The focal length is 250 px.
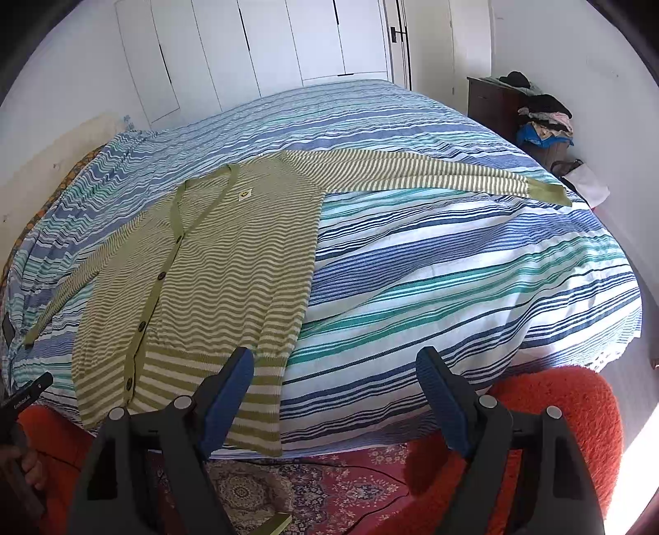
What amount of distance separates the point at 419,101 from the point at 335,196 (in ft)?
2.44

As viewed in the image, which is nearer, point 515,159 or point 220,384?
point 220,384

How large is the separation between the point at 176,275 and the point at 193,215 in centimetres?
17.3

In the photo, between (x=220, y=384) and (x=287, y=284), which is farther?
(x=287, y=284)

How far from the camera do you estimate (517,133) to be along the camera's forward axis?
1.17m

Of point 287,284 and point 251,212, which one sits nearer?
point 287,284

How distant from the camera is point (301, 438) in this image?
17.6cm

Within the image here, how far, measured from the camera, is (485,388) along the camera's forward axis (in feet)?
0.54

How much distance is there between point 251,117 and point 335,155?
0.75 meters

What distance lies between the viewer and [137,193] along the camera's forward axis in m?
0.62

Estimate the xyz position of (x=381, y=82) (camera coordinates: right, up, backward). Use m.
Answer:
(0.288, 1.191, -1.141)

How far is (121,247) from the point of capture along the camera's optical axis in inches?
16.08

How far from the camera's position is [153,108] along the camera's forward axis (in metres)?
1.55

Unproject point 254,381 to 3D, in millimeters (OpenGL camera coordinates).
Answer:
(-60, -75, -177)

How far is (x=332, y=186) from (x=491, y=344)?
0.31 metres

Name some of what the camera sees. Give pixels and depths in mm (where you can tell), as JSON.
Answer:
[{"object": "orange rug", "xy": [569, 408]}, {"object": "dresser", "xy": [494, 99], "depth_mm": 1100}, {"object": "white cupboard doors", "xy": [264, 45]}]

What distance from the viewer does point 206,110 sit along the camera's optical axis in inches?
69.19

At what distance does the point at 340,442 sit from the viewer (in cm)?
18.9
